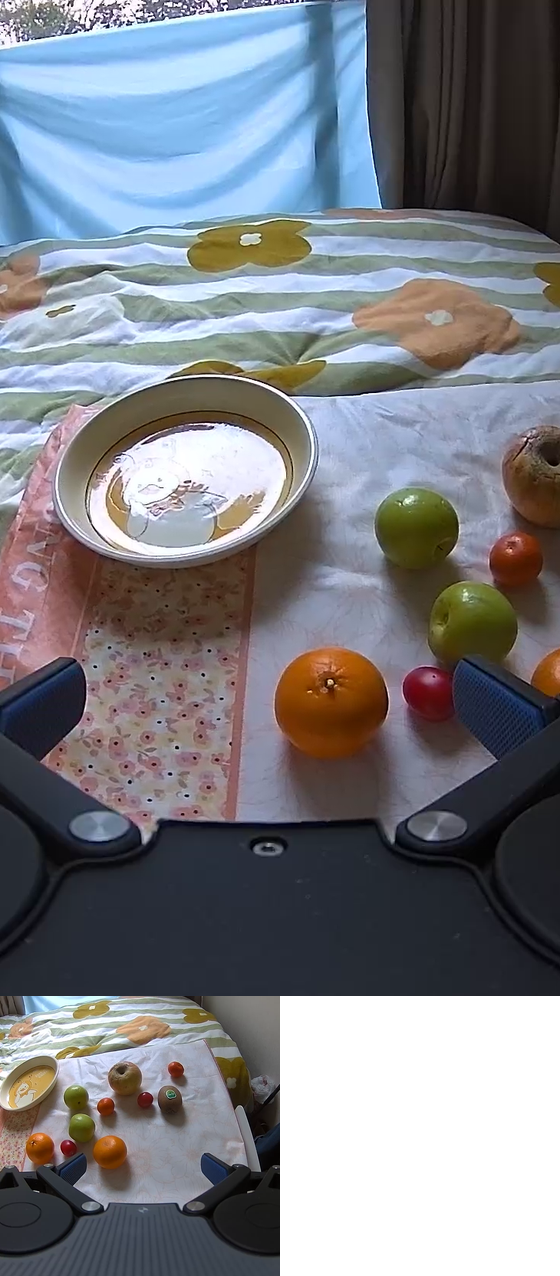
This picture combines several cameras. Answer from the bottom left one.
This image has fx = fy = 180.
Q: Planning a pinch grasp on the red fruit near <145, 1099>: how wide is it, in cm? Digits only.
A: 3.2
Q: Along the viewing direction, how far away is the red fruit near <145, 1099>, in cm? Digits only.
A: 36.3
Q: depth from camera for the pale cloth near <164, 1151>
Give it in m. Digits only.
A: 0.319
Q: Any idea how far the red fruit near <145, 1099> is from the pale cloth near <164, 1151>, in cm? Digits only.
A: 11.3
